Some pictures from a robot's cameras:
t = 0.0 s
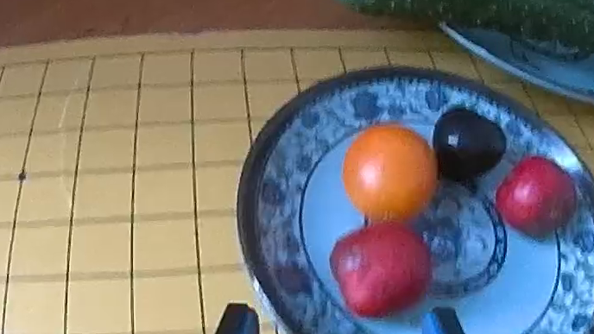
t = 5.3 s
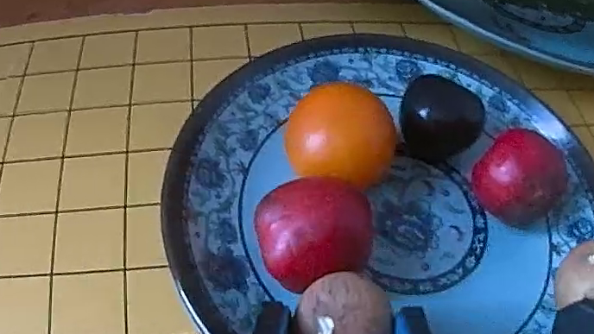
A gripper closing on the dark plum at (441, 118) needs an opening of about 0.029 m.
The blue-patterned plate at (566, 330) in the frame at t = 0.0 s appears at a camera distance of 0.176 m.
